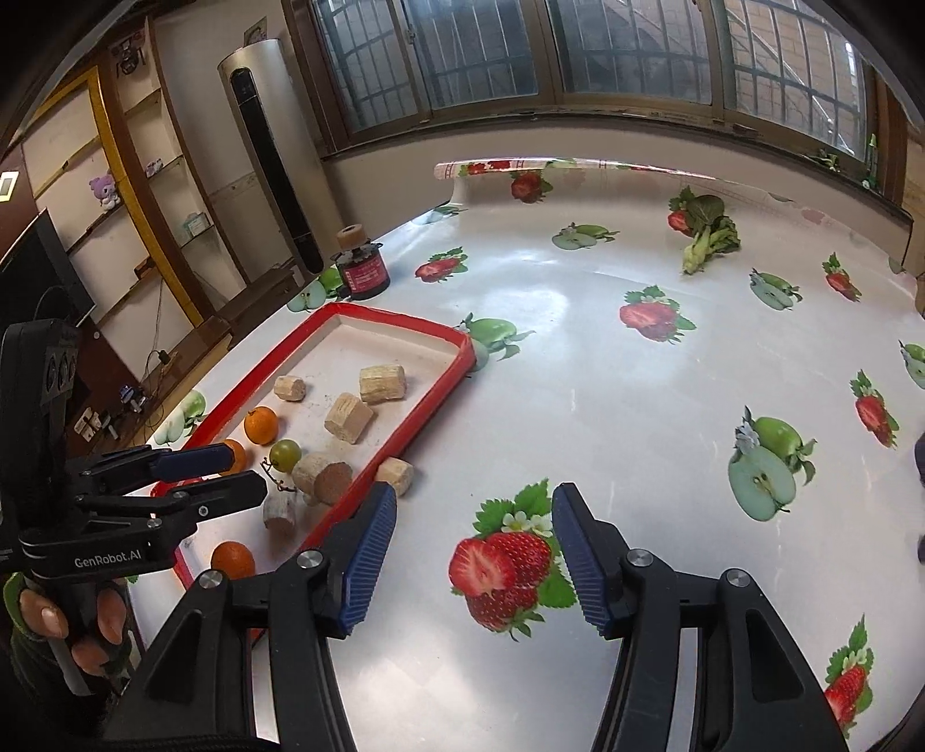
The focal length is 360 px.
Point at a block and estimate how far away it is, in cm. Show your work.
Location: (348, 416)
Edge pixels: (331, 407), (364, 428)
Size in pixels = sqrt((364 - 331)**2 + (428 - 407)**2) = 39 px
True size ~ 3.0 cm
Distance = focal length * true size / size in pixels = 360 * 3.0 / 39 = 27.7 cm
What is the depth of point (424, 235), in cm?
52.4
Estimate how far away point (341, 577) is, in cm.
7.1
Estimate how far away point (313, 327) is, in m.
0.37
